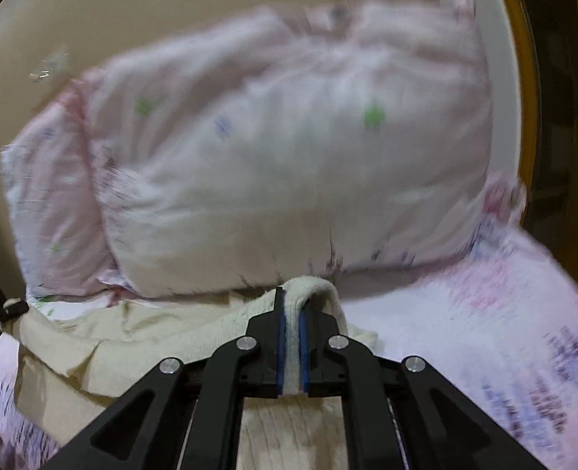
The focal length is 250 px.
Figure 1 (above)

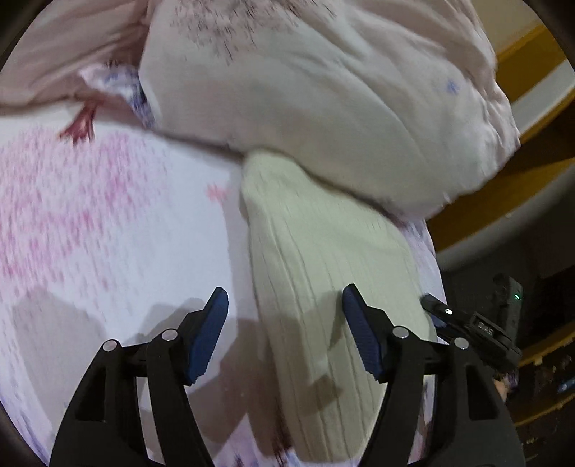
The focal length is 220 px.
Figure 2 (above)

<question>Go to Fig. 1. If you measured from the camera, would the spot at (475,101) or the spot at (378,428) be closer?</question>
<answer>spot at (378,428)</answer>
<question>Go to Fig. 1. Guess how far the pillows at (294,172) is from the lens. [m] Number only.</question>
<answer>0.205</answer>
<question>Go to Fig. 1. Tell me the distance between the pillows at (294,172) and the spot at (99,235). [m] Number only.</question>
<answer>0.351</answer>
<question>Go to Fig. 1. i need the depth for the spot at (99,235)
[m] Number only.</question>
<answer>0.330</answer>
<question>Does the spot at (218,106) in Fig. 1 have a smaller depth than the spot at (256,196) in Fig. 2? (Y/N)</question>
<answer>N</answer>
